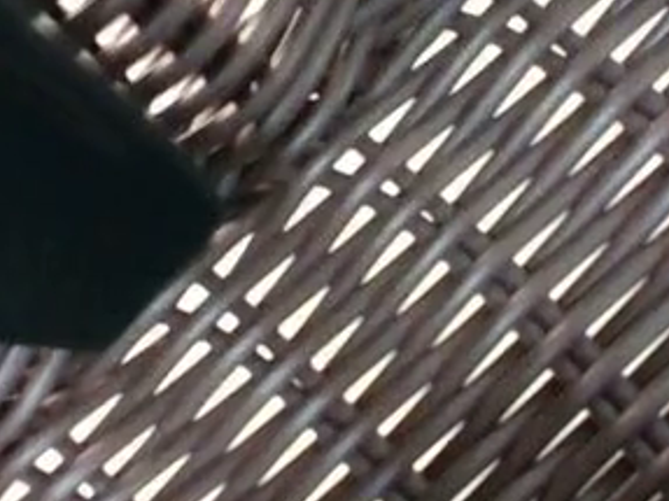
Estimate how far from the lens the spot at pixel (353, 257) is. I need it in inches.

It's 6.5 in away.

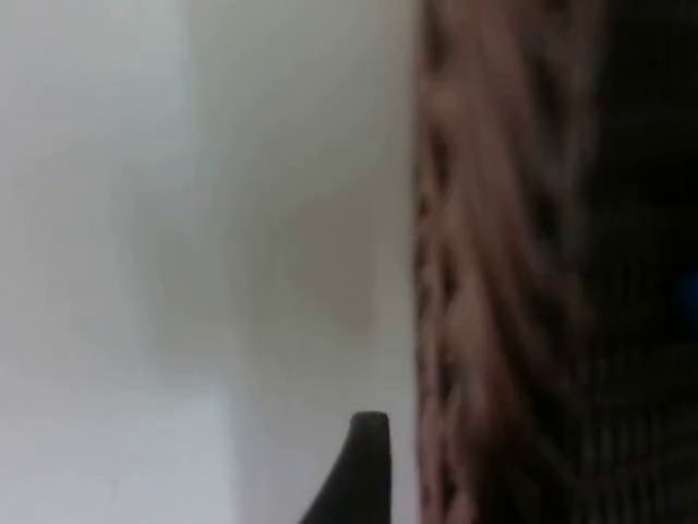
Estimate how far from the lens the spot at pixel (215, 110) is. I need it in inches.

It's 5.4 in away.

